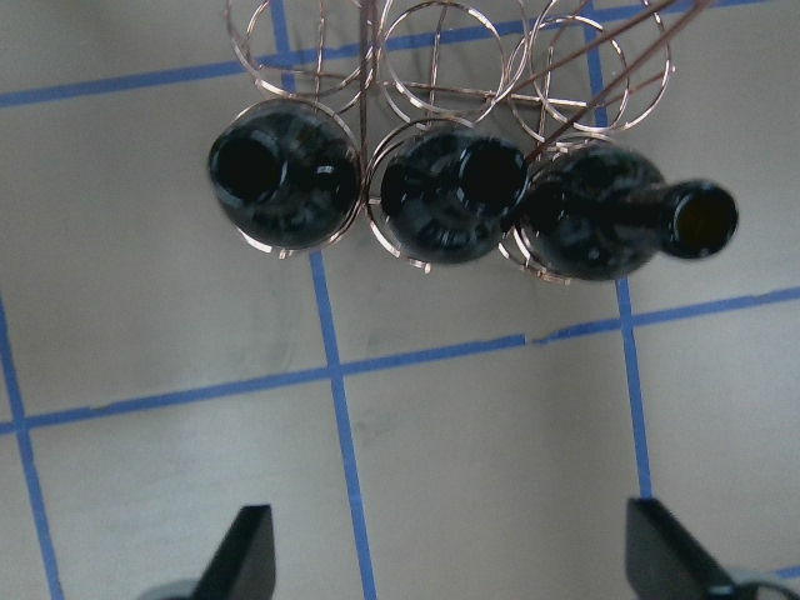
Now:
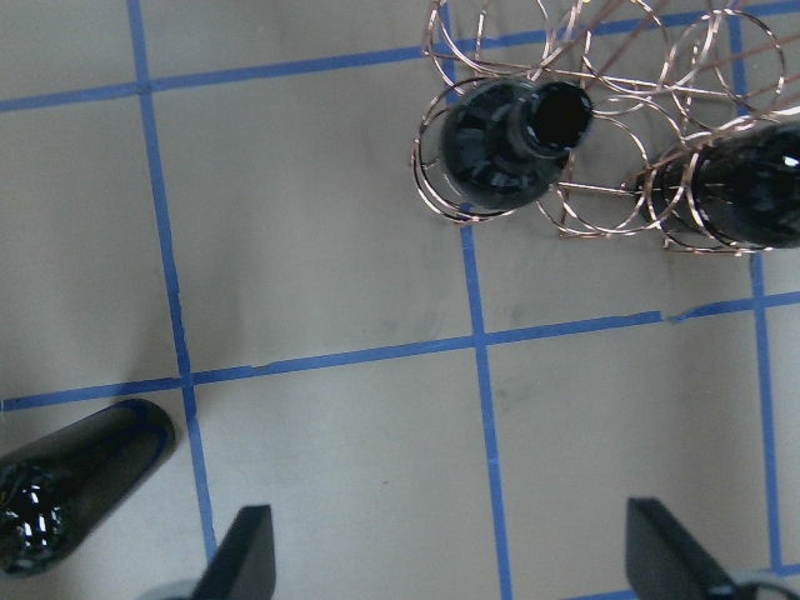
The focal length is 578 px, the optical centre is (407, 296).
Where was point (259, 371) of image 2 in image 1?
[98, 412]
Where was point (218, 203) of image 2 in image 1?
[44, 234]
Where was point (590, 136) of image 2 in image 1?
hidden
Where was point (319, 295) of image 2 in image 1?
[159, 329]
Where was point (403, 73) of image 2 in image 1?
[239, 90]
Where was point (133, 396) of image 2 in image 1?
out of view
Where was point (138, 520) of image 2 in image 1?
out of view
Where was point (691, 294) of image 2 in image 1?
[556, 315]
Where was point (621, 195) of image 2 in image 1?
hidden
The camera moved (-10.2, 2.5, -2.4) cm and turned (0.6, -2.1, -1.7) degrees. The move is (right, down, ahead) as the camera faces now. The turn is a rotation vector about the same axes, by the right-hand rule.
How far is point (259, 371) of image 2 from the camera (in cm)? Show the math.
Same point in image 1: (98, 412)
Lens distortion: small
Corrected for the turn = (98, 412) rotated by (-0.6, 2.1, 1.7) degrees = (121, 407)
Shift in x = 121 - 259 = -138 px
Pixels from centre = 121 - 407 = -286 px
Depth = (focal length · move right - pixels from centre · move ahead) / shift = (578 · (-10.2) - (-286) · (-2.4)) / (-138) = (-5895.6 - 686.4) / (-138) = -6582 / (-138) = 47.7 cm
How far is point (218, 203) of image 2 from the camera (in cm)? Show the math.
Same point in image 1: (44, 234)
Lens distortion: small
Corrected for the turn = (44, 234) rotated by (-0.6, 2.1, 1.7) degrees = (75, 231)
Shift in x = 75 - 218 = -143 px
Pixels from centre = 75 - 407 = -332 px
Depth = (focal length · move right - pixels from centre · move ahead) / shift = (578 · (-10.2) - (-332) · (-2.4)) / (-143) = (-5895.6 - 796.8) / (-143) = -6692.4 / (-143) = 46.8 cm
